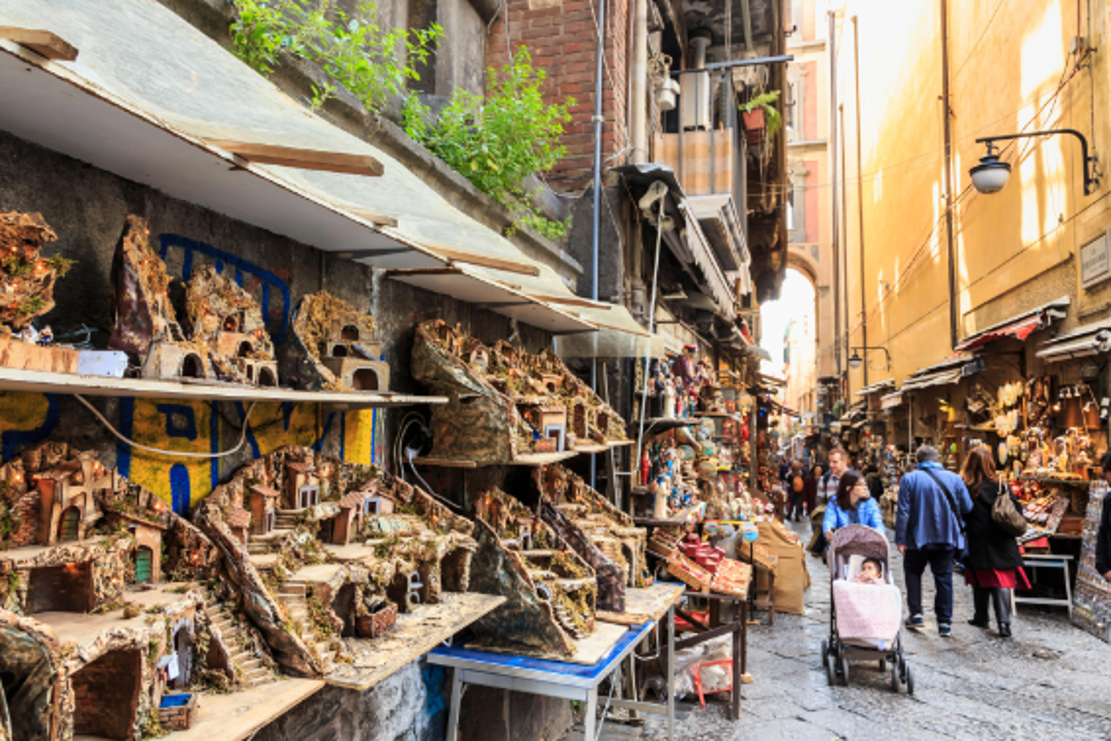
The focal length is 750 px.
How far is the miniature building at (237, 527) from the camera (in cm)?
234.5
